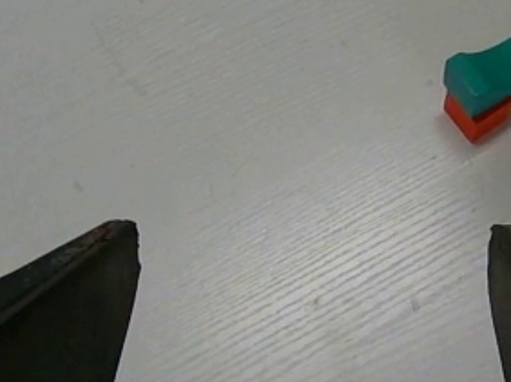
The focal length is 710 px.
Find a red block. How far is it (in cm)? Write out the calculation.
Position in the image: (475, 127)
Opposite edges: (453, 118), (507, 121)
Size in the image = √((507 − 453)² + (121 − 118)²) = 54 px
Real size ≈ 2.9 cm
Depth = focal length × real size ÷ size in the image = 710 × 2.9 ÷ 54 = 38.1 cm
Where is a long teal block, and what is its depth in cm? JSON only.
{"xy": [495, 73], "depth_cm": 34.2}
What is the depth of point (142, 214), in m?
0.377
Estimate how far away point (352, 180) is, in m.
0.375
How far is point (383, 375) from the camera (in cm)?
33.9
